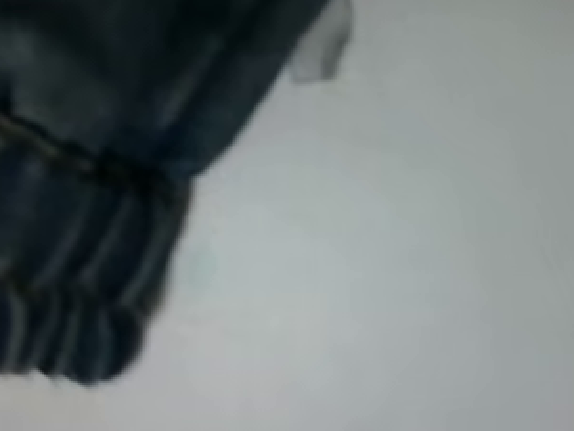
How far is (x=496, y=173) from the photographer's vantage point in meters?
0.187

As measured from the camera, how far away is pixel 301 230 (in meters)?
0.199

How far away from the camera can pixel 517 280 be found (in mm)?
193

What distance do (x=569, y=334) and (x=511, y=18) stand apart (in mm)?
54

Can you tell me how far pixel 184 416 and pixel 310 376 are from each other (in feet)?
0.085

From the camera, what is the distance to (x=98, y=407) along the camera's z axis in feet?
0.723

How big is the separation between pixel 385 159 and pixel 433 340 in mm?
33

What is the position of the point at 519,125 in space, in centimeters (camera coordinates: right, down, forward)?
(3.7, -1.4, 18.4)

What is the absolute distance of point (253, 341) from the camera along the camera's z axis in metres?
0.208

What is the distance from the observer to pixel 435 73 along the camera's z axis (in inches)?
7.25

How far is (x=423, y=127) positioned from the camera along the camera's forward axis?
0.615 feet

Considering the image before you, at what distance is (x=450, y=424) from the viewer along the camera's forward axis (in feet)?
0.670

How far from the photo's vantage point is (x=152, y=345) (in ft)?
0.701

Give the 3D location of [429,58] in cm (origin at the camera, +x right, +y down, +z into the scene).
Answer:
(2.3, -2.5, 18.4)

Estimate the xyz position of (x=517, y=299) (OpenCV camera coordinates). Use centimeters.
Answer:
(3.9, 1.4, 19.4)

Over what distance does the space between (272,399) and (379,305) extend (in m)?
0.028

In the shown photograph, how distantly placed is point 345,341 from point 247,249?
0.077 feet
